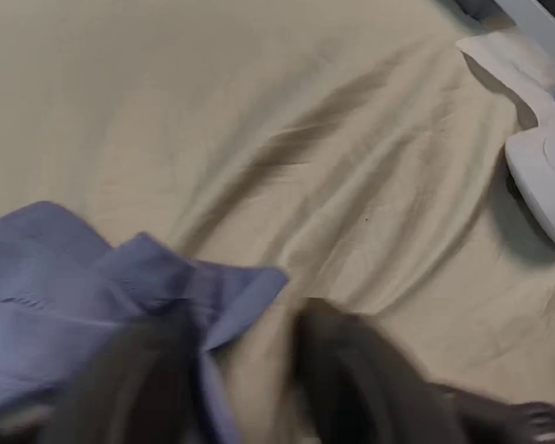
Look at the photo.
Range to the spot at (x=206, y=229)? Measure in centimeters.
~11.4 centimeters.

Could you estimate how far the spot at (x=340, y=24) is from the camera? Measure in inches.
~7.1 inches.

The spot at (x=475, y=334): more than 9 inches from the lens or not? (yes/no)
No.

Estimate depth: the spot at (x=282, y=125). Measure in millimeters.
~138 millimeters.

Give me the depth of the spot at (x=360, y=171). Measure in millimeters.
~133 millimeters.

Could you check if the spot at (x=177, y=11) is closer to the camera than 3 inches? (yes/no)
No.

